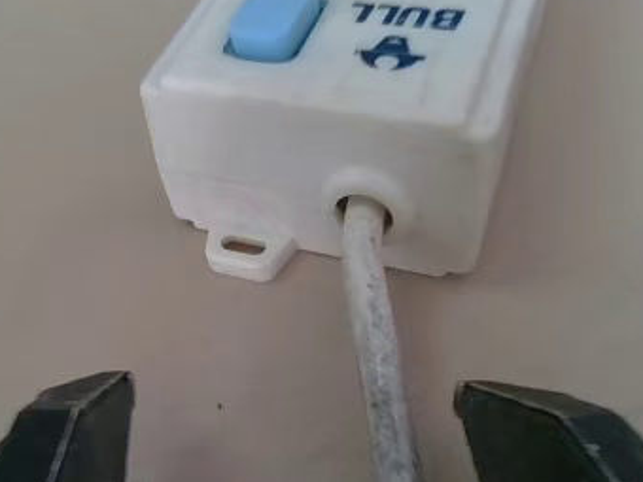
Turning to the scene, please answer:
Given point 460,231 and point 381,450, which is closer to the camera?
point 381,450

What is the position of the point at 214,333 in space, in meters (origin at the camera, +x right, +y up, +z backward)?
(-0.020, -0.017, -0.136)

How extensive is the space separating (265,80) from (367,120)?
0.019m

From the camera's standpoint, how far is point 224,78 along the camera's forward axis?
0.425ft

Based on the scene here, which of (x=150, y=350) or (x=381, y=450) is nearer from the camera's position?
(x=381, y=450)

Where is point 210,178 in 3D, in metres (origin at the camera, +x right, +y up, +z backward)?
(-0.021, 0.012, -0.142)

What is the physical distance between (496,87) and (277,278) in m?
0.052

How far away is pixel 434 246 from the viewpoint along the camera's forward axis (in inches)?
5.39

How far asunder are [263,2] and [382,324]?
61 mm

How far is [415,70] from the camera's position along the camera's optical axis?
0.131 meters

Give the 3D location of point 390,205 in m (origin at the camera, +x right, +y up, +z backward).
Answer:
(0.012, 0.006, -0.132)

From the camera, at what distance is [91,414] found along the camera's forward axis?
0.076 metres

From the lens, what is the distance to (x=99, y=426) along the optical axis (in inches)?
3.07

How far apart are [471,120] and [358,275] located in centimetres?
3.0

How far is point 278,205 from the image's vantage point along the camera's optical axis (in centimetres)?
14.1

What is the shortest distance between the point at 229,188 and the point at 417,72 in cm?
3.9

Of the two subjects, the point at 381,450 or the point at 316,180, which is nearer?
the point at 381,450

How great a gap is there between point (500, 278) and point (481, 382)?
0.044 meters

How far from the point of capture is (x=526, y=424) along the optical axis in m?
0.083

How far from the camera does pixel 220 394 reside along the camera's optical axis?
126mm

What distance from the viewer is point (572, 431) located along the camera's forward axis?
0.075 m
